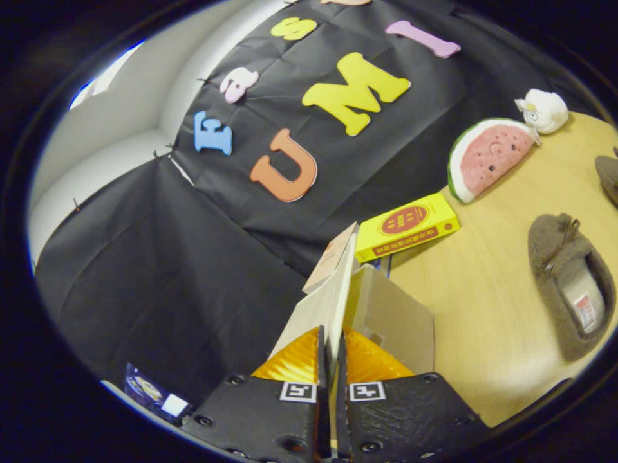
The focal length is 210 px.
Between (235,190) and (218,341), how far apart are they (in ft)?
2.99

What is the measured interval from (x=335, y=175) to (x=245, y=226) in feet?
1.95

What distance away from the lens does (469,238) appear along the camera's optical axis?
33.2 cm

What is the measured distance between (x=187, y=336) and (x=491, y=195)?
4.366 ft

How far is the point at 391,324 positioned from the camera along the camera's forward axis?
203mm

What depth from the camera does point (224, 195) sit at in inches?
42.96

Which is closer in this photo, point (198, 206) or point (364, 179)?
point (364, 179)

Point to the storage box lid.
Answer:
(326, 289)

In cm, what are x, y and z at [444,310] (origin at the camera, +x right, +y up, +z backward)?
(22.1, -15.3, -26.7)

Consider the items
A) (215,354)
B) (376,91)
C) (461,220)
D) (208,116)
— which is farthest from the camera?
(208,116)

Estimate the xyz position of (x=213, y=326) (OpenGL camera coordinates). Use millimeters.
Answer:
(-499, -531, -850)

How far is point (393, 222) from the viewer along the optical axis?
0.51 meters

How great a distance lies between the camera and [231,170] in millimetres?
1036

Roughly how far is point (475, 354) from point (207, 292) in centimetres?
107.0

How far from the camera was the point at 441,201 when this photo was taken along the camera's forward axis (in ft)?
1.49

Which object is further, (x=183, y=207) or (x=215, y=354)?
(x=183, y=207)

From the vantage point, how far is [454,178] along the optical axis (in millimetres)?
391

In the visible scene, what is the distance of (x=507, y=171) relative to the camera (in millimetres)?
294
